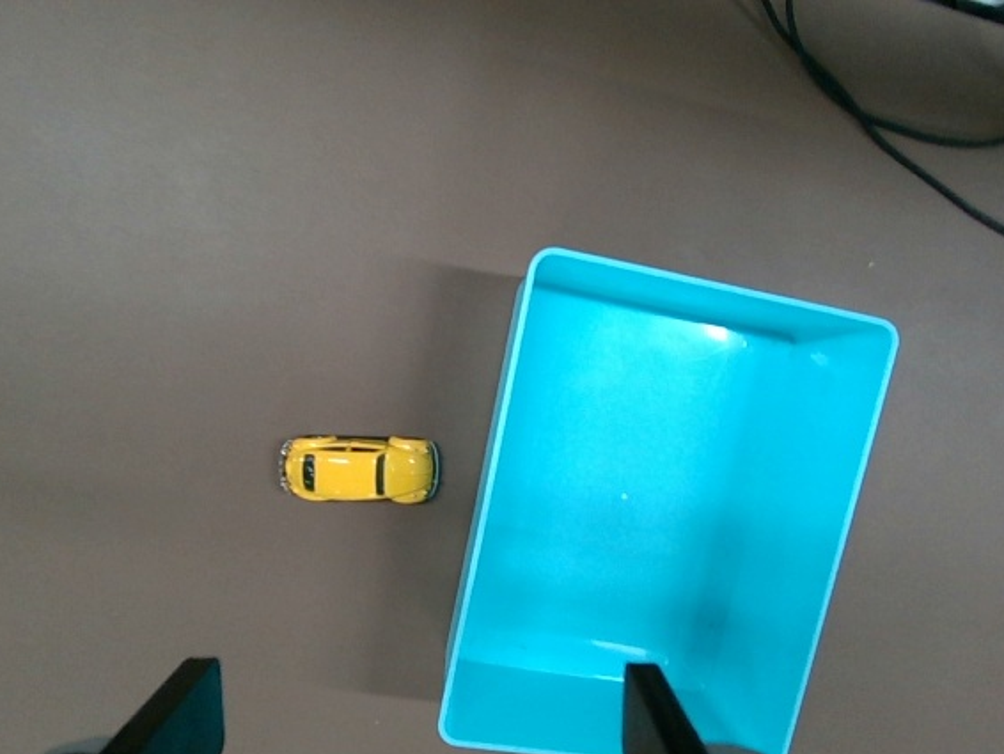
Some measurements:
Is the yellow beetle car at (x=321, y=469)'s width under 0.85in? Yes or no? No.
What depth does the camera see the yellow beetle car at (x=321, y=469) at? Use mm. Roughly 473mm.
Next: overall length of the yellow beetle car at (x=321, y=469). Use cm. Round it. Roughly 11cm.
